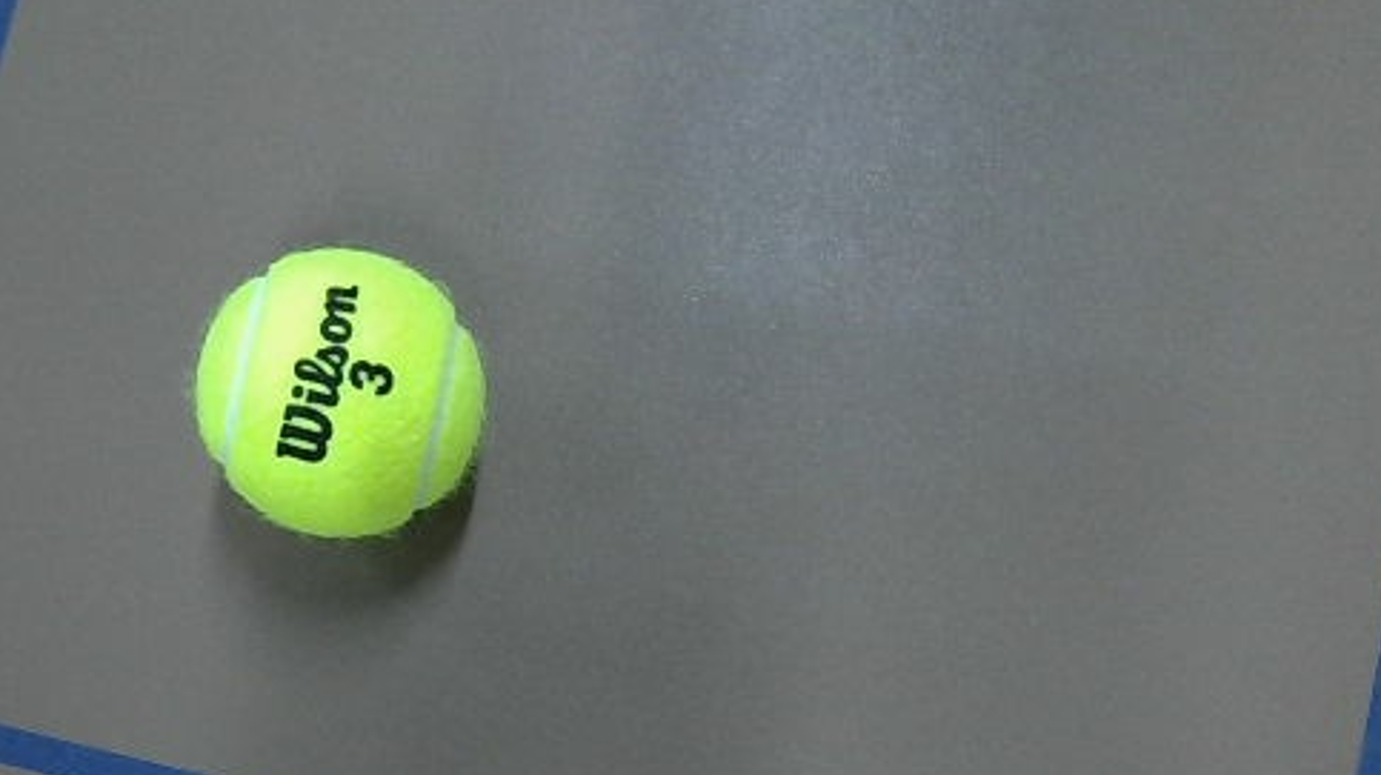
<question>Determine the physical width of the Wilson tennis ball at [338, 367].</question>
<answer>67 millimeters.</answer>
